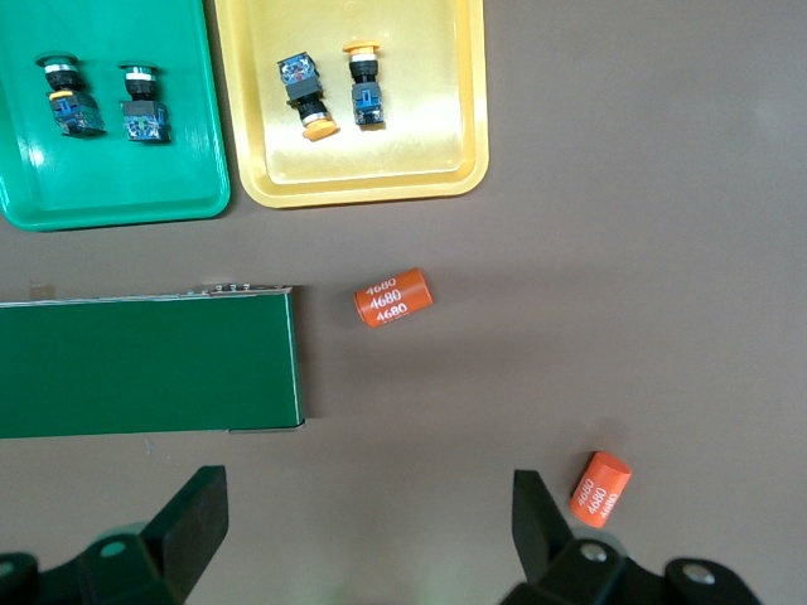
Could you estimate the x, y, z coordinates of the orange cylinder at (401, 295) relative to the camera? I'd like them in m, and the axes are x right, y down, z forward. (-0.006, -0.010, 0.537)
